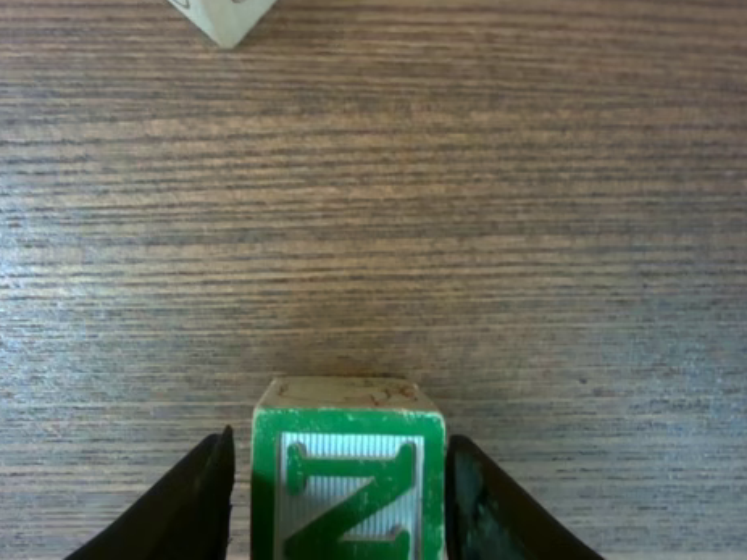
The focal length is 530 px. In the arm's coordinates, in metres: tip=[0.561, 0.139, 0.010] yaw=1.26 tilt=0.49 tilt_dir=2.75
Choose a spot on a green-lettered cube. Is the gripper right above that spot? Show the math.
Green-lettered cube: pixel (349, 431)
Spot straight below the gripper: (337, 459)
Offset right in the image ≈ 0.001 m
Offset up in the image ≈ 0.010 m
Image right, in the arm's axes = (cos(yaw), sin(yaw)) = (cos(1.26), sin(1.26)) = (0.306, 0.952)
Image up, in the arm's axes = (-sin(yaw), cos(yaw)) = (-0.952, 0.306)
Move = offset right × image right + offset up × image up = 0.001 × (0.306, 0.952) + 0.010 × (-0.952, 0.306) = (-0.009, 0.004) m
New position = tip + move = (0.561, 0.139) + (-0.009, 0.004) = (0.552, 0.143) m
Distance to move = √((-0.009)² + 0.004²) = 0.010 m
Lined up (within 0.02 m)? 0.010 < 0.02, so yes
